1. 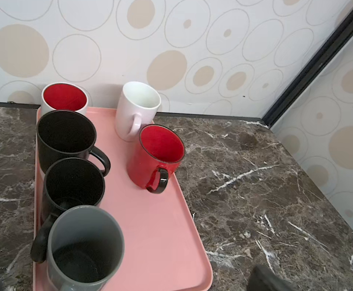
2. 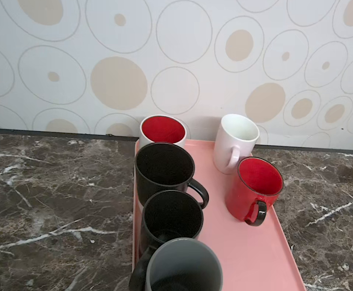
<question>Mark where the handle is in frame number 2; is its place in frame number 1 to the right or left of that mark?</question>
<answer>left</answer>
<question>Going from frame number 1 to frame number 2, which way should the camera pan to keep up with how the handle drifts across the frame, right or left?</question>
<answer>right</answer>
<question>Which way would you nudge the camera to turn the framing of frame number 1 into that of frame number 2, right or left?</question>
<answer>left</answer>
